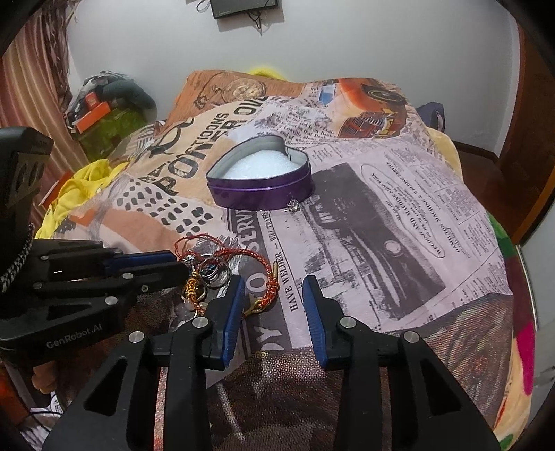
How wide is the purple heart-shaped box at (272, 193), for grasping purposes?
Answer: 0.098m
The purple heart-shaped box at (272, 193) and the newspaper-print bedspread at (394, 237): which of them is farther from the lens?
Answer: the purple heart-shaped box
